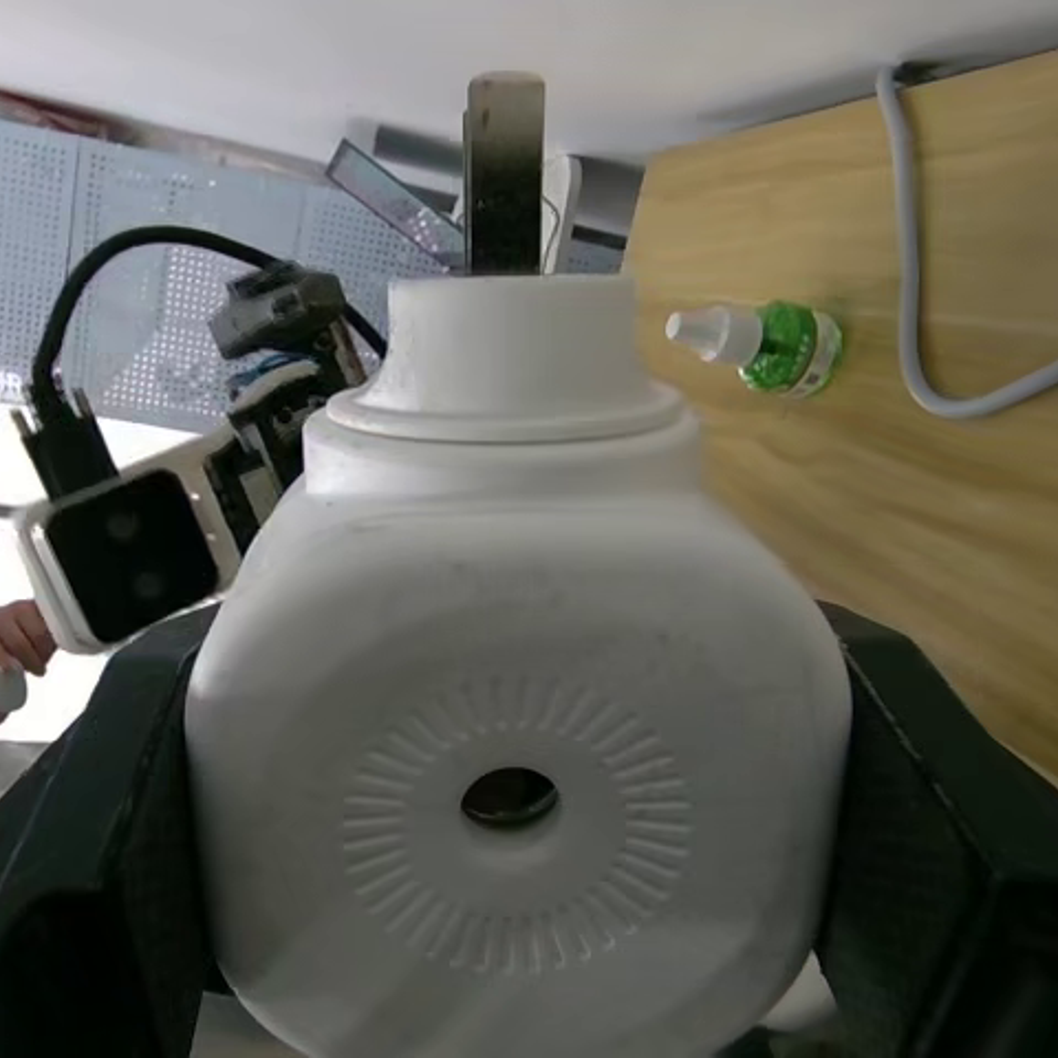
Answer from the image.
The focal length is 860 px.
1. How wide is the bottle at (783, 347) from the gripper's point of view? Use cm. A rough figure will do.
4 centimeters
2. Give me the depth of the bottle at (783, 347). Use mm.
437 millimeters
